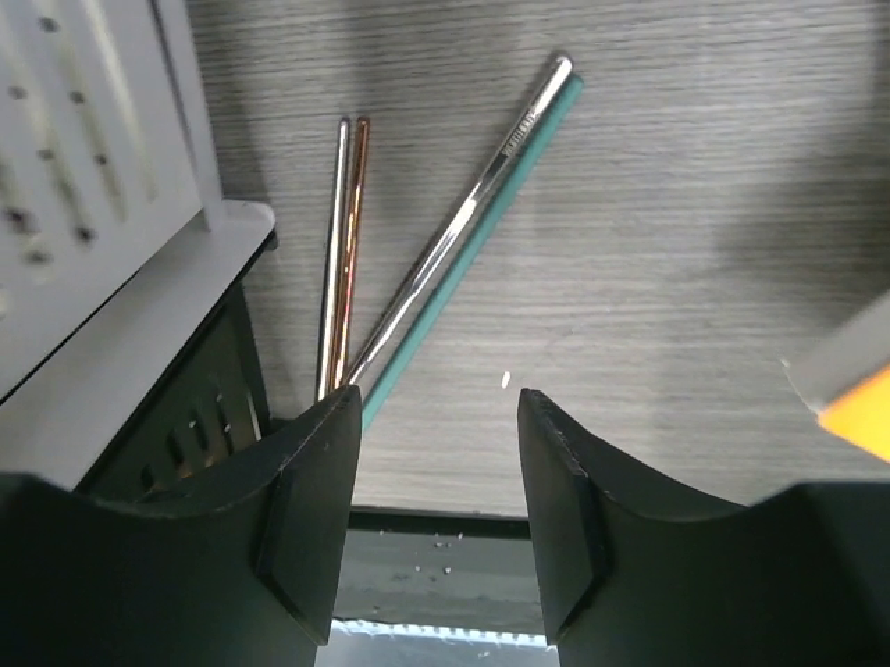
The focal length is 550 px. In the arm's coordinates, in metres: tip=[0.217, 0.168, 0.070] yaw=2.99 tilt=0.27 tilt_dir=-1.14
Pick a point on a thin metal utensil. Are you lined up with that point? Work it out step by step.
Thin metal utensil: pixel (442, 242)
Going straight down, the gripper lands at: (464, 284)
Error right in the image ≈ -0.008 m
Error up in the image ≈ 0.016 m
Image right, in the arm's axes = (cos(yaw), sin(yaw)) = (cos(2.99), sin(2.99)) = (-0.989, 0.151)
Image up, in the arm's axes = (-sin(yaw), cos(yaw)) = (-0.151, -0.989)
Move = error right · image right + error up · image up = -0.008 · (-0.989, 0.151) + 0.016 · (-0.151, -0.989) = (0.005, -0.017) m
Goal = tip + move = (0.217, 0.168) + (0.005, -0.017) = (0.222, 0.151) m
Length of the move = √(0.005² + (-0.017)²) = 0.018 m
Lined up (within 0.02 m)? 0.018 < 0.02, so yes
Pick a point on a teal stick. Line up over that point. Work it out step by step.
Teal stick: pixel (502, 200)
Going straight down, the gripper lands at: (464, 284)
Error right in the image ≈ 0.011 m
Error up in the image ≈ 0.033 m
Image right, in the arm's axes = (cos(yaw), sin(yaw)) = (cos(2.99), sin(2.99)) = (-0.989, 0.151)
Image up, in the arm's axes = (-sin(yaw), cos(yaw)) = (-0.151, -0.989)
Move = error right · image right + error up · image up = 0.011 · (-0.989, 0.151) + 0.033 · (-0.151, -0.989) = (-0.016, -0.031) m
Goal = tip + move = (0.217, 0.168) + (-0.016, -0.031) = (0.201, 0.137) m
Length of the move = √((-0.016)² + (-0.031)²) = 0.035 m
Lined up before moving (within 0.02 m)? 0.035 ≥ 0.02, so no
